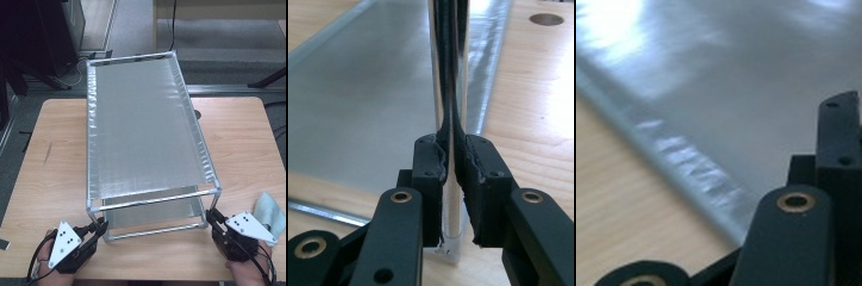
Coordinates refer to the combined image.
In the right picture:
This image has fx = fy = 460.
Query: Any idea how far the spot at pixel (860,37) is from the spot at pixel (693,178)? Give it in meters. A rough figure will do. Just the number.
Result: 0.15
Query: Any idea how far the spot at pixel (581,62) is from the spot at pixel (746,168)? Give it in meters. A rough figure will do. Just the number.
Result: 0.16
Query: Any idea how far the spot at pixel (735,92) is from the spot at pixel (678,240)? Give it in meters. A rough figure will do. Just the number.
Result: 0.10
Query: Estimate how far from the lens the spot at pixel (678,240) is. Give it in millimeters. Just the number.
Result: 203
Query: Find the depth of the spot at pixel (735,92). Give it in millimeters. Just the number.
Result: 274
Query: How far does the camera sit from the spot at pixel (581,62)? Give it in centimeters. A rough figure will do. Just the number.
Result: 33
